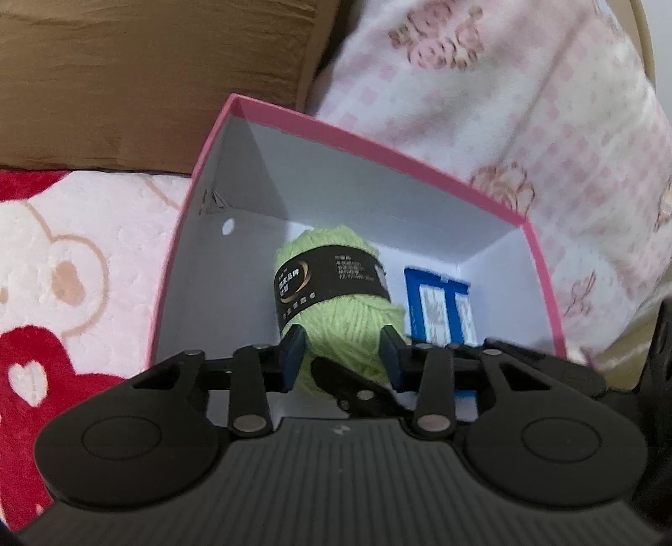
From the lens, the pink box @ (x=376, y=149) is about 0.20 metres away.
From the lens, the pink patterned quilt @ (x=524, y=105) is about 0.21 metres away.
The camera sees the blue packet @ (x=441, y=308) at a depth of 0.28 metres.
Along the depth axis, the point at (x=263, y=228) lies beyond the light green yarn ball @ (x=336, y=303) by 0.10 metres.
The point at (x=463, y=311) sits 0.29 metres from the camera.
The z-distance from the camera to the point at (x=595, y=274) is 0.32 metres.
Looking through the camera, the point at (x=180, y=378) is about 0.07 metres away.
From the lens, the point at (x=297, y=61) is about 0.20 metres away.
